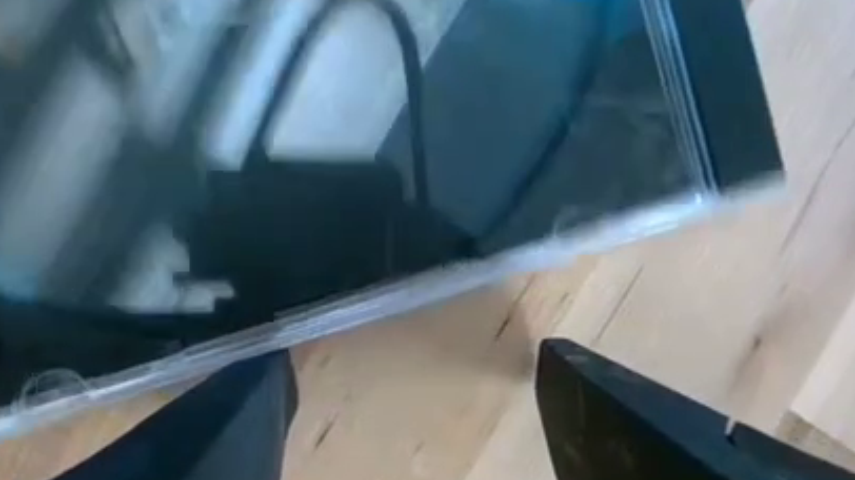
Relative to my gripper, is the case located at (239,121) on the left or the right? left
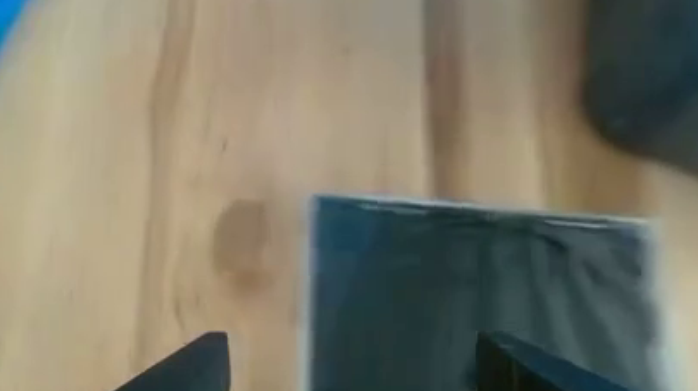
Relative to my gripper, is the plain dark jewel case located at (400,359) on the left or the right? right
